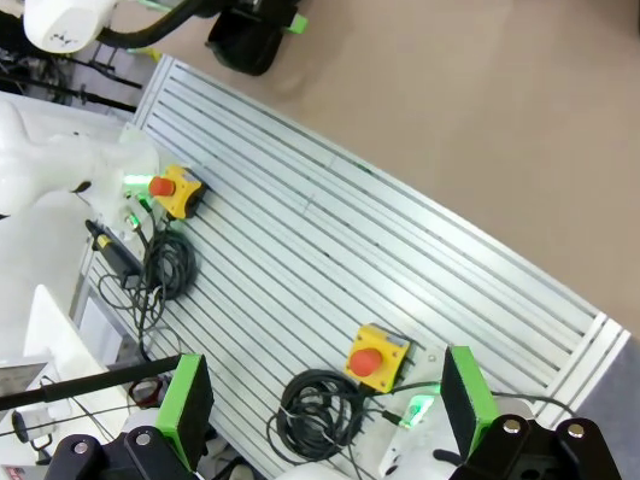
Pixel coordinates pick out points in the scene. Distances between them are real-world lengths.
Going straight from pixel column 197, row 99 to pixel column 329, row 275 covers four hundred sixty-seven millimetres.
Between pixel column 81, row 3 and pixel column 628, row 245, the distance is six hundred seven millimetres.
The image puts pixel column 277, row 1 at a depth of five hundred nine millimetres.
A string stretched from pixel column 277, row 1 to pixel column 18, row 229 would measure one thousand nine hundred two millimetres.
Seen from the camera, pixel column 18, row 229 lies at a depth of one thousand seven hundred sixty-eight millimetres.
